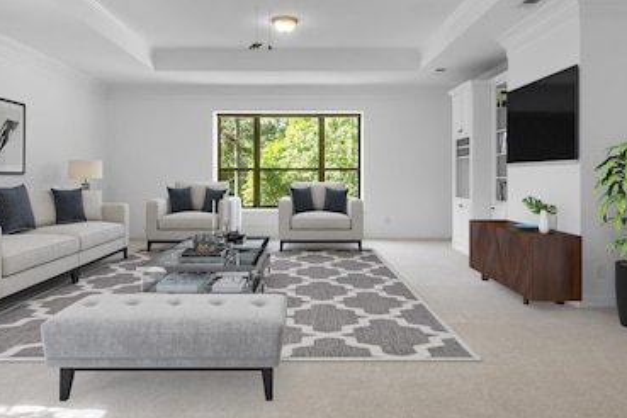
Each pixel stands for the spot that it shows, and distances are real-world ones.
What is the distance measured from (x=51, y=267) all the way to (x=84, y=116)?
3.98m

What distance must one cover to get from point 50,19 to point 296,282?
337 centimetres

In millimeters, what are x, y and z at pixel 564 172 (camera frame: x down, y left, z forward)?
(-323, -2153, 4650)

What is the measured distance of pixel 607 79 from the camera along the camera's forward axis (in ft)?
14.2

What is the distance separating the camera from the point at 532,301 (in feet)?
15.0

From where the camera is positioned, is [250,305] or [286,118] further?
[286,118]

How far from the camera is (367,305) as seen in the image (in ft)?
14.6

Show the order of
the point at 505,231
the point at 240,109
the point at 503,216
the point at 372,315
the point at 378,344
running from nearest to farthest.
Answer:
the point at 378,344 < the point at 372,315 < the point at 505,231 < the point at 503,216 < the point at 240,109

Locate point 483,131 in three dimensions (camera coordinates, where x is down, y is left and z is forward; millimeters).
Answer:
(-1027, -2226, 7063)

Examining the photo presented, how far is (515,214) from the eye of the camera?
5.67m

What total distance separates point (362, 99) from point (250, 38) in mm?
2654

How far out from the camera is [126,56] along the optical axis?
6500mm

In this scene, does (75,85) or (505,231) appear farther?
(75,85)

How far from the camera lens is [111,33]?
5.76m

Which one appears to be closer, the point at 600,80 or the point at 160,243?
the point at 600,80

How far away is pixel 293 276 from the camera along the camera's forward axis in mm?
5600

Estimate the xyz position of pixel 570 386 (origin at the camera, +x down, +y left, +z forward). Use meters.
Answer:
(0.88, -1.28, 2.79)

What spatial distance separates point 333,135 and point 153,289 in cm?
604

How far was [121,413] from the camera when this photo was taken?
2.46 m

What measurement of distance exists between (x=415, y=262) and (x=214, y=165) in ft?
13.1

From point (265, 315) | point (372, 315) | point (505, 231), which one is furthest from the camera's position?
point (505, 231)

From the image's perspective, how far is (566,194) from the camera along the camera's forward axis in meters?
4.62

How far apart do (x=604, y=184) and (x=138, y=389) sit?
334 cm
